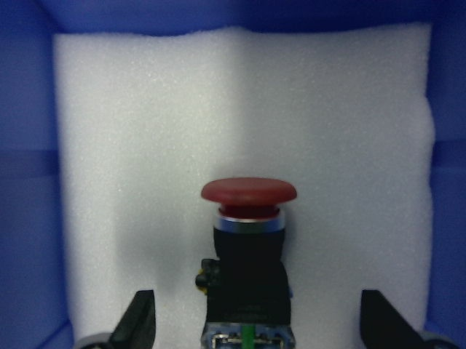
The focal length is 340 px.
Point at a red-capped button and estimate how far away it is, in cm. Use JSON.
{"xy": [248, 196], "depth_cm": 12.3}
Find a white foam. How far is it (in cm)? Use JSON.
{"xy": [324, 113], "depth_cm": 15.3}
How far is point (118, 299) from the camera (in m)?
0.16
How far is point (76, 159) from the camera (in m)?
0.16
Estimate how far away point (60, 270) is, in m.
0.16
